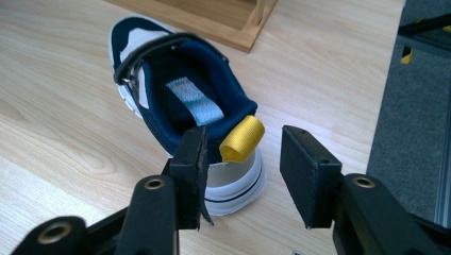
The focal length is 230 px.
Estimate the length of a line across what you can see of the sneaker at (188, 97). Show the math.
Real size ≈ 21.5 cm
Opposite edges: (127, 17), (261, 192)
Apparent size = √((261 - 127)² + (192 - 17)²) = 220 px
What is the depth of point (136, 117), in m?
0.244
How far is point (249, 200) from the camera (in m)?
0.194
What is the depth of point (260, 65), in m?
0.273
